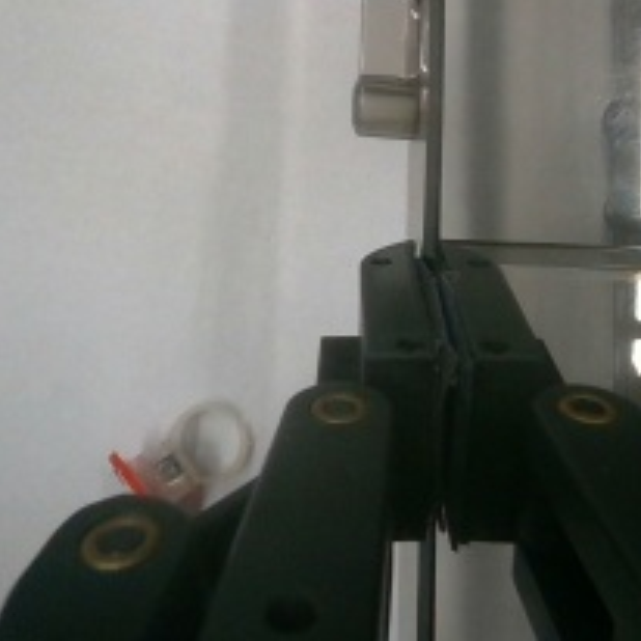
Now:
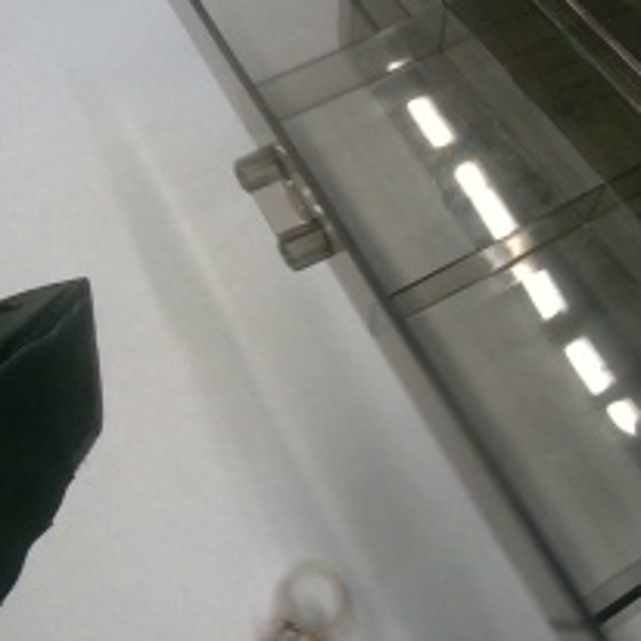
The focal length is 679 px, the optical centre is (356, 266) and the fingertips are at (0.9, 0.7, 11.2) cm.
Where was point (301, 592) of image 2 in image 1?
[208, 429]
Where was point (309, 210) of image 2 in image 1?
[417, 63]
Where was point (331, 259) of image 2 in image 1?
[407, 143]
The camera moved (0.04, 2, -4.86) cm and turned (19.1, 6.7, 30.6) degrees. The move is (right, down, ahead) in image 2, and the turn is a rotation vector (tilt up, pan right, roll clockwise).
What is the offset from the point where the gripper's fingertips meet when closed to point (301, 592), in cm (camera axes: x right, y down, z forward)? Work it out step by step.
Match in image 1: (208, 429)
Lens distortion: small
With the camera's turn undone = (208, 429) rotated by (-19.1, -6.7, -30.6) degrees = (286, 790)
Disparity in y = 790 − 592 = 198 px
Pixels from centre = 790 − 266 = 524 px
Depth = (focal length × move down − pixels from centre × move ahead) / disparity = (679 × 2 − 524 × (-4.86)) / 198 = (1358 − (-2546.64)) / 198 = 3904.64 / 198 = 19.7 cm
Right of the camera = (x − centre x) × depth / focal length = (301 − 356) × 19.7 / 679 = -1.6 cm
Down from the camera = (y − centre y) × depth / focal length = (592 − 266) × 19.7 / 679 = 9.5 cm
Offset = (right, down, depth) − fingertips = (-1.6, 9.5, 19.7) − (0.9, 0.7, 11.2) = (-2.5, 8.8, 8.5) cm
Would closing now pinch that exact spot? no
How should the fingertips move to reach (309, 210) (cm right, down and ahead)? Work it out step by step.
Match in image 1: (417, 63)
Lens distortion: small
With the camera's turn undone = (417, 63) rotated by (-19.1, -6.7, -30.6) degrees = (290, 303)
Disparity in y = 303 − 210 = 93 px
Pixels from centre = 303 − 266 = 37 px
Depth = (focal length × move down − pixels from centre × move ahead) / disparity = (679 × 2 − 37 × (-4.86)) / 93 = (1358 − (-179.82)) / 93 = 1537.82 / 93 = 16.5 cm
Right of the camera = (x − centre x) × depth / focal length = (309 − 356) × 16.5 / 679 = -1.1 cm
Down from the camera = (y − centre y) × depth / focal length = (210 − 266) × 16.5 / 679 = -1.4 cm
Offset = (right, down, depth) − fingertips = (-1.1, -1.4, 16.5) − (0.9, 0.7, 11.2) = (-2.0, -2.1, 5.3) cm
Would closing now pinch that exact spot? no
